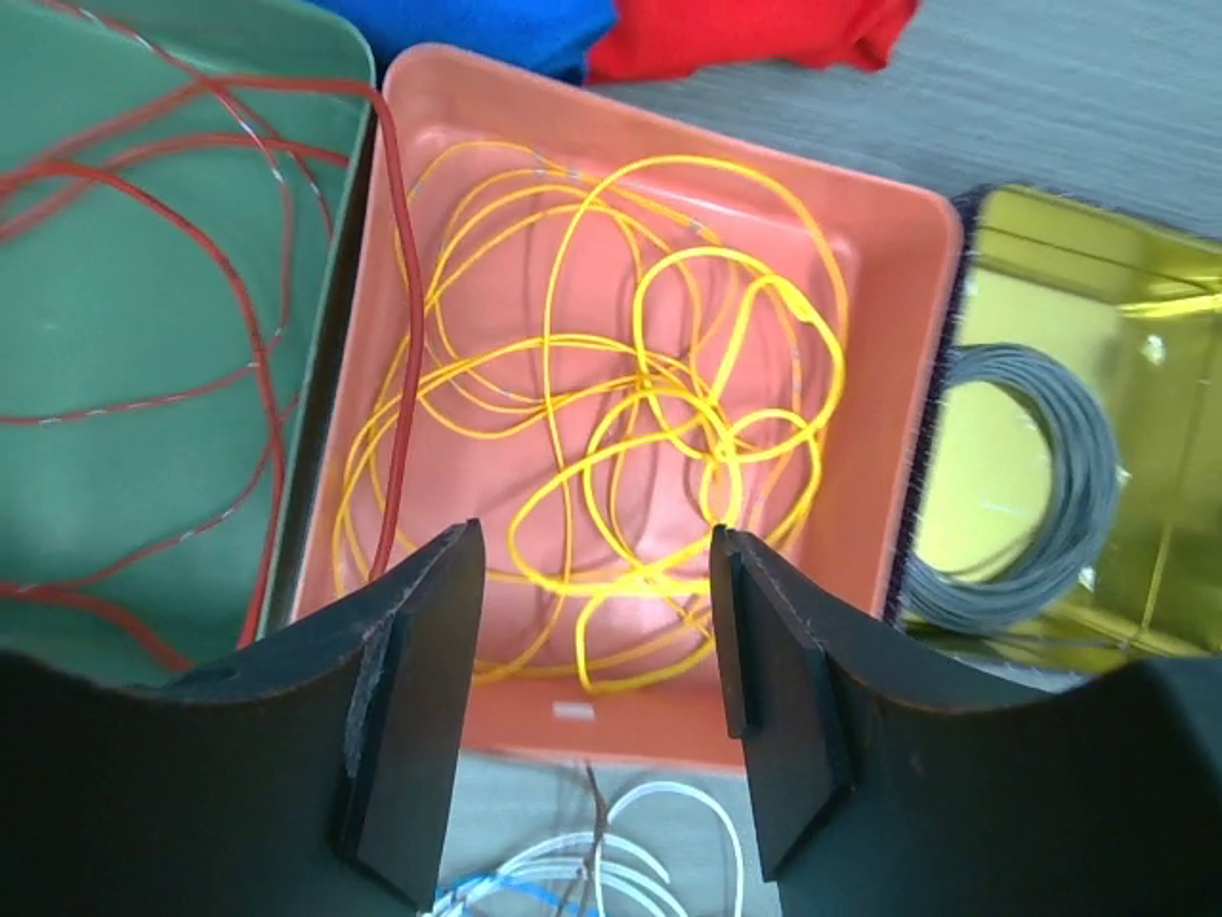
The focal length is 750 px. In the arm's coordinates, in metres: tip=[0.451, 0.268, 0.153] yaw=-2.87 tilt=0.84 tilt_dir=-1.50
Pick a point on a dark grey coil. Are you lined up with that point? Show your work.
Dark grey coil: pixel (1033, 497)
Spot straight below the gripper: (532, 487)
Gap right in the picture ≈ 0.222 m
Gap up in the picture ≈ -0.009 m
Picture right, in the arm's axes = (cos(yaw), sin(yaw)) = (cos(-2.87), sin(-2.87)) = (-0.963, -0.268)
Picture up, in the arm's axes = (-sin(yaw), cos(yaw)) = (0.268, -0.963)
Move = gap right × picture right + gap up × picture up = 0.222 × (-0.963, -0.268) + (-0.009) × (0.268, -0.963) = (-0.216, -0.051) m
Target = tip + move = (0.451, 0.268) + (-0.216, -0.051) = (0.235, 0.217) m
Distance to move = √((-0.216)² + (-0.051)²) = 0.222 m
Lined up (within 0.02 m)? 0.222 ≥ 0.02, so no
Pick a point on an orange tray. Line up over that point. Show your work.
Orange tray: pixel (879, 344)
Spot straight below the gripper: (532, 487)
Gap right in the picture ≈ 0.124 m
Gap up in the picture ≈ 0.053 m
Picture right, in the arm's axes = (cos(yaw), sin(yaw)) = (cos(-2.87), sin(-2.87)) = (-0.963, -0.268)
Picture up, in the arm's axes = (-sin(yaw), cos(yaw)) = (0.268, -0.963)
Move = gap right × picture right + gap up × picture up = 0.124 × (-0.963, -0.268) + 0.053 × (0.268, -0.963) = (-0.105, -0.084) m
Target = tip + move = (0.451, 0.268) + (-0.105, -0.084) = (0.346, 0.184) m
Distance to move = √((-0.105)² + (-0.084)²) = 0.134 m
Lined up before the move (within 0.02 m)? 0.134 ≥ 0.02, so no
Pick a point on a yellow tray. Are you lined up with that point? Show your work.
Yellow tray: pixel (1012, 247)
Spot straight below the gripper: (532, 487)
Gap right in the picture ≈ 0.196 m
Gap up in the picture ≈ 0.096 m
Picture right, in the arm's axes = (cos(yaw), sin(yaw)) = (cos(-2.87), sin(-2.87)) = (-0.963, -0.268)
Picture up, in the arm's axes = (-sin(yaw), cos(yaw)) = (0.268, -0.963)
Move = gap right × picture right + gap up × picture up = 0.196 × (-0.963, -0.268) + 0.096 × (0.268, -0.963) = (-0.163, -0.145) m
Target = tip + move = (0.451, 0.268) + (-0.163, -0.145) = (0.288, 0.123) m
Distance to move = √((-0.163)² + (-0.145)²) = 0.218 m
Lined up (within 0.02 m)? 0.218 ≥ 0.02, so no
